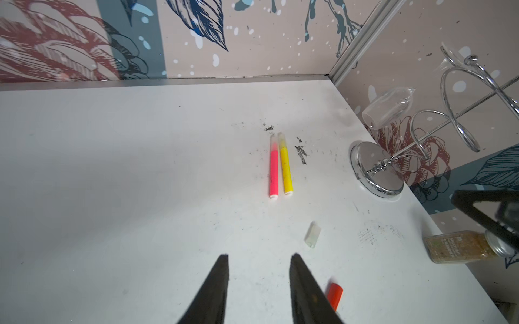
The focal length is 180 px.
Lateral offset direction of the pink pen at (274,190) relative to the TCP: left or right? right
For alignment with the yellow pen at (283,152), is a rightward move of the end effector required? yes
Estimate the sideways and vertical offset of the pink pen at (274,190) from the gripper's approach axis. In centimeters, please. right 3.0cm; down 11.2cm
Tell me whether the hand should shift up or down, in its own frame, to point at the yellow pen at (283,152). down
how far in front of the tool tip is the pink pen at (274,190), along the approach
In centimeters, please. around 21.0cm
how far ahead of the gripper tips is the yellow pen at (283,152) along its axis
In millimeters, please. around 288mm
